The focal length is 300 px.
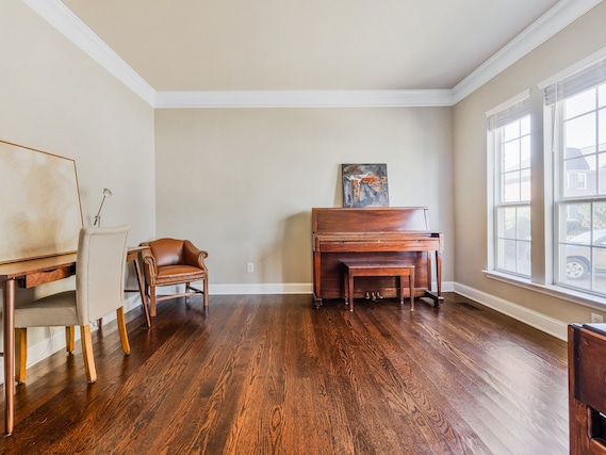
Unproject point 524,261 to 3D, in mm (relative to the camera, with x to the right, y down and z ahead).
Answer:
(2165, 333, 2916)

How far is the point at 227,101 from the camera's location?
3836mm

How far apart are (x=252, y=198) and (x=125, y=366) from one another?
2351mm

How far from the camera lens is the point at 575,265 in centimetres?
241

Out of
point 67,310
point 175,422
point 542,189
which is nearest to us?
point 175,422

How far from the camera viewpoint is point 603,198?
84.2 inches

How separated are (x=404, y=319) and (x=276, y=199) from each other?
6.84ft

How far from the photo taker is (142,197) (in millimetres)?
3589

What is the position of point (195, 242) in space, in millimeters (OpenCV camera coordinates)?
(-1403, 194, 3884)

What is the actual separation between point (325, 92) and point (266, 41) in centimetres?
125

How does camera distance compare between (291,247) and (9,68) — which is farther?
(291,247)

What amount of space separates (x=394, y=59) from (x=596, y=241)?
2.38 m

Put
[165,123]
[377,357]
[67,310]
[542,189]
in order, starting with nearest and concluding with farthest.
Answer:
1. [67,310]
2. [377,357]
3. [542,189]
4. [165,123]

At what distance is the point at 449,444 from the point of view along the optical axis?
1.30m

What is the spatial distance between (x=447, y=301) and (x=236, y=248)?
8.79ft

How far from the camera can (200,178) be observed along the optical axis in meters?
3.89

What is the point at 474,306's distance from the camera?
332 centimetres

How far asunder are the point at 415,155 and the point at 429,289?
1.74 metres

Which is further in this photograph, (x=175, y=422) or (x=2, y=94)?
(x=2, y=94)

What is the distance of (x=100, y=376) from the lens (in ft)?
6.26

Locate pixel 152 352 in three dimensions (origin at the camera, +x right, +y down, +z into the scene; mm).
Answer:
(-1138, 944, 2256)

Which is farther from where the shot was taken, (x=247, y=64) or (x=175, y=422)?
(x=247, y=64)

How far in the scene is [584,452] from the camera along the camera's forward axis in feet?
2.37
